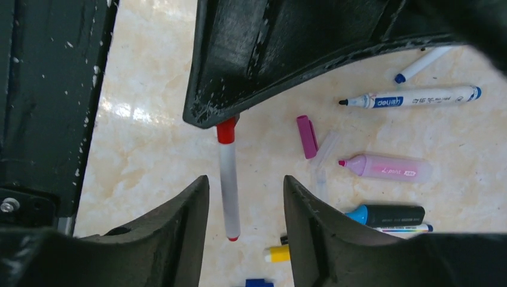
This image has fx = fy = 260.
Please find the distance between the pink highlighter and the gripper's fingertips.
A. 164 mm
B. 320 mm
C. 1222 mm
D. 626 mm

A.

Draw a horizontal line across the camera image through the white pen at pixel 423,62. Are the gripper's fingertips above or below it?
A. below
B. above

A.

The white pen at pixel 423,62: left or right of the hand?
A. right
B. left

A.

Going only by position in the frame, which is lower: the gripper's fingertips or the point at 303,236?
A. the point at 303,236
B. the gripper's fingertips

A.

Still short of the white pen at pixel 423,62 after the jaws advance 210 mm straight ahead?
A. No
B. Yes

A.

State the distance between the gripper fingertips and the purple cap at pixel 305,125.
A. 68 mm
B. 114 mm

B.

